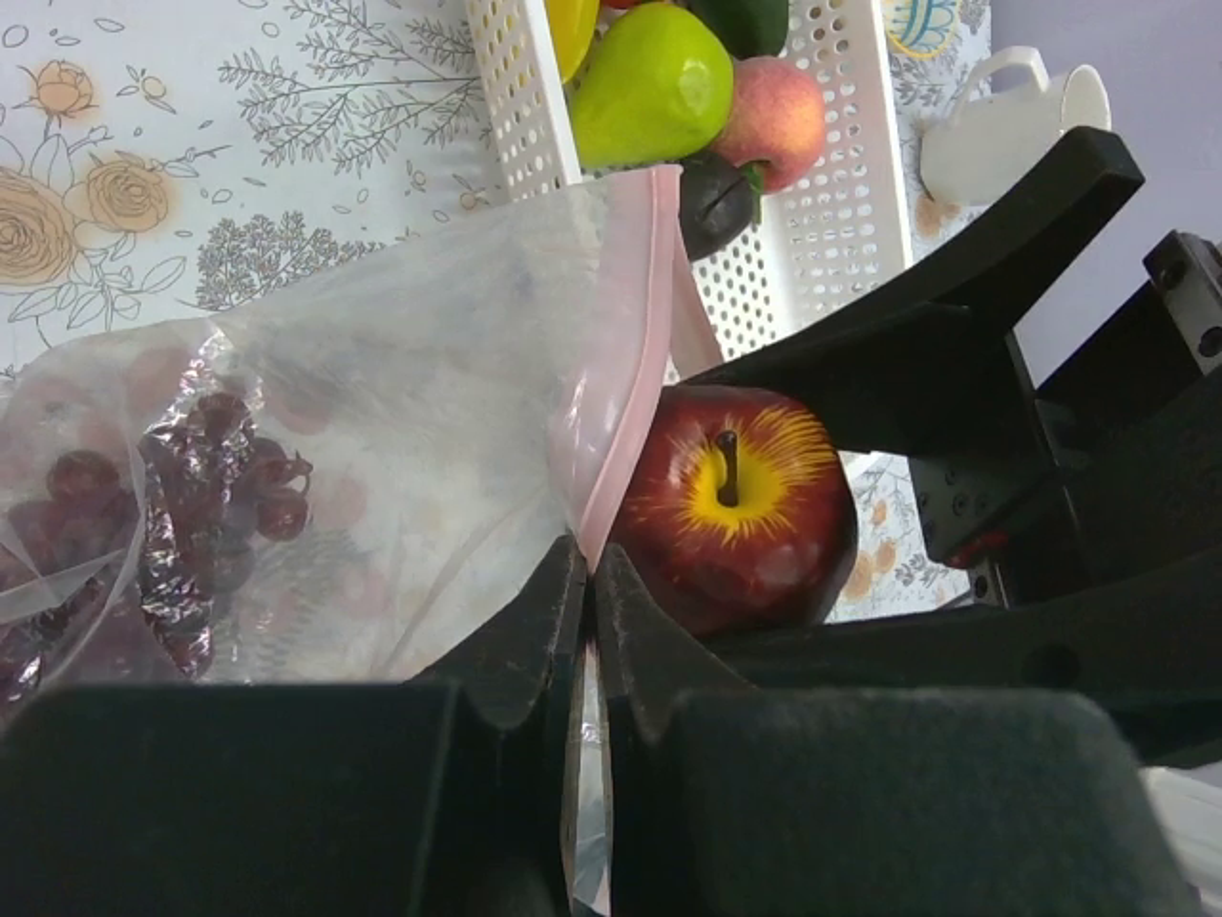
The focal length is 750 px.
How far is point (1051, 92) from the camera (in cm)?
50.6
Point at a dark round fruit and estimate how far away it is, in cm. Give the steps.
Location: (83, 472)
Edges: (73, 451), (88, 496)
Size in the image = √((88 - 73)² + (496 - 451)²) = 47 px
Physical size ≈ 1.8 cm
Distance = focal length · physical size / size in the image = 750 · 1.8 / 47 = 28.7 cm
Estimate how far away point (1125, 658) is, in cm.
11.6
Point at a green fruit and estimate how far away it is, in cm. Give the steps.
Location: (655, 94)
Edges: (581, 85), (732, 85)
Size in the image = 732 - 581 = 151 px
Physical size ≈ 7.7 cm
Distance = focal length · physical size / size in the image = 750 · 7.7 / 151 = 38.2 cm
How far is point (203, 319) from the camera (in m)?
0.302
